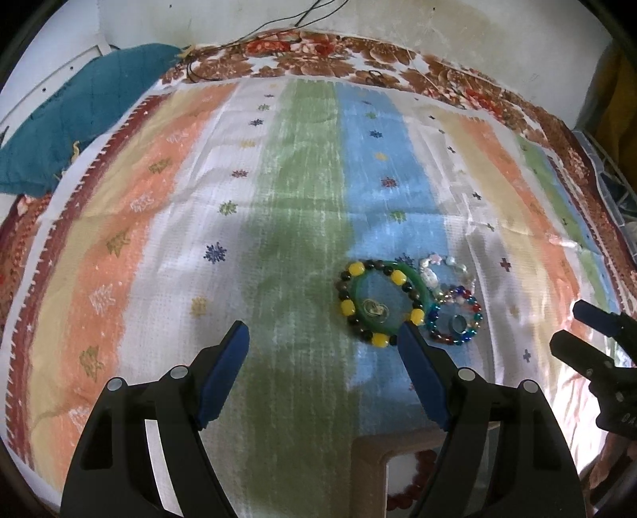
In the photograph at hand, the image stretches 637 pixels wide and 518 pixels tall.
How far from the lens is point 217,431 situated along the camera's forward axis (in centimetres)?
13.8

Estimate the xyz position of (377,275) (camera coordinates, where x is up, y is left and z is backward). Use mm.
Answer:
(-12, -52, -229)

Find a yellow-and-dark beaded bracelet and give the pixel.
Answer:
(350, 309)

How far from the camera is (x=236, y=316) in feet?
0.623

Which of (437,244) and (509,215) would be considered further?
(509,215)

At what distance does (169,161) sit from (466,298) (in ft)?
1.347

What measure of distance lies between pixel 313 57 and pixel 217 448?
0.807 meters

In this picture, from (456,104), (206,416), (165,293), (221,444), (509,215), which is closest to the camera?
(206,416)

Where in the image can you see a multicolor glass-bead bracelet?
(476,309)

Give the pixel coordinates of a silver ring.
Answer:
(458,324)

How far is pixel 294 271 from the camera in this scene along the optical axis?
22.1cm

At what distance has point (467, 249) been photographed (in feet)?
0.818

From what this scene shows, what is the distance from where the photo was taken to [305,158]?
297 millimetres

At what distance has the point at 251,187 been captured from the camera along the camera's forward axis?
266 millimetres

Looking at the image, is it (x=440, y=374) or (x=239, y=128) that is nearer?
(x=440, y=374)

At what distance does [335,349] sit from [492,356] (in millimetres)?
163

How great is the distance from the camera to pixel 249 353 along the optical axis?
0.577ft

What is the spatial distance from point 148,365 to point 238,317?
0.311ft

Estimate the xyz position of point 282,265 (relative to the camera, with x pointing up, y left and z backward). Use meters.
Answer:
(-0.002, 0.036, -0.222)

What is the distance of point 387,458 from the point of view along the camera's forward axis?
9.7 centimetres
